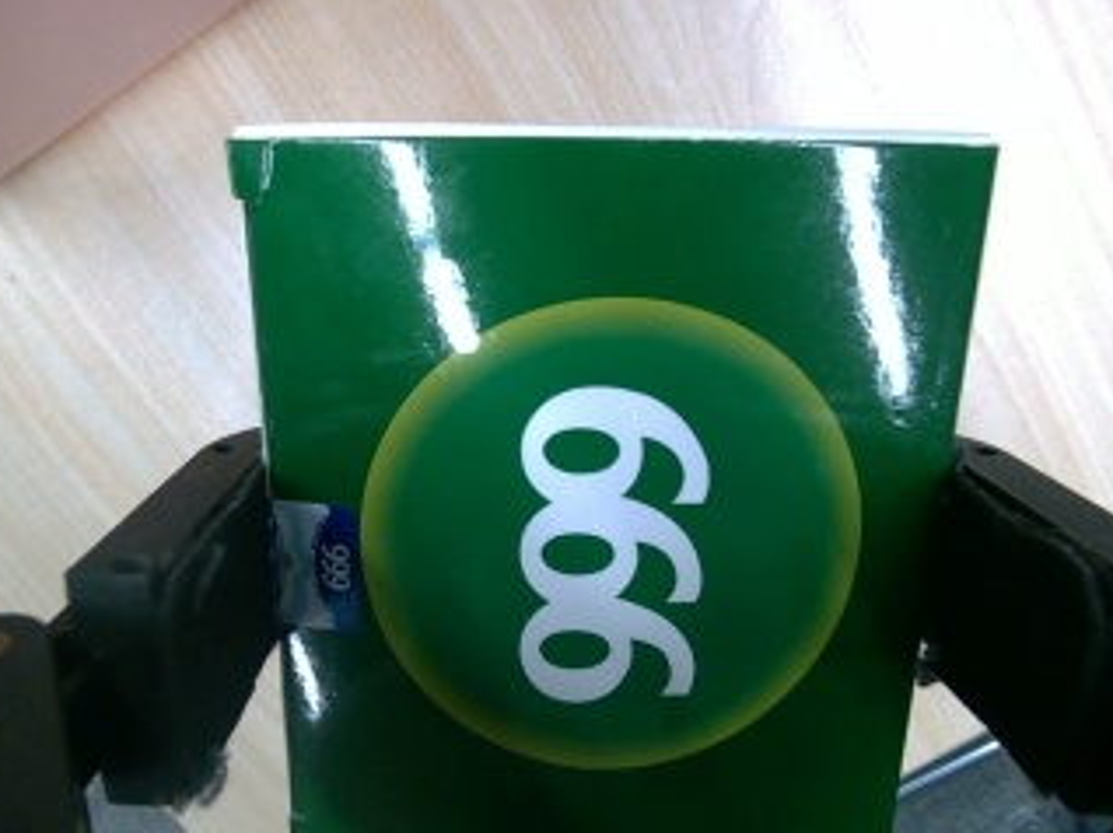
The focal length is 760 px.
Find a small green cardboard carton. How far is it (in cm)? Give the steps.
Location: (617, 330)
Edges: (272, 477), (940, 481)
Size in pixels = √((940 − 272)² + (481 − 477)²) = 668 px
True size ≈ 7.1 cm
Distance from the camera = focal length × true size / size in pixels = 760 × 7.1 / 668 = 8.1 cm
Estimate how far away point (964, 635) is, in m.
0.080
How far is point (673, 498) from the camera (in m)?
0.079
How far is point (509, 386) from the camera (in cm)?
7.8
